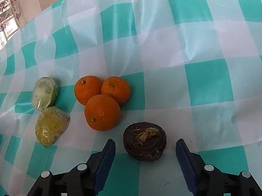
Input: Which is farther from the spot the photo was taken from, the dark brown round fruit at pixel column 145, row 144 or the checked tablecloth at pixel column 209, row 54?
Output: the checked tablecloth
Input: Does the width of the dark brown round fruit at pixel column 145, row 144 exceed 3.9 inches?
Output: no
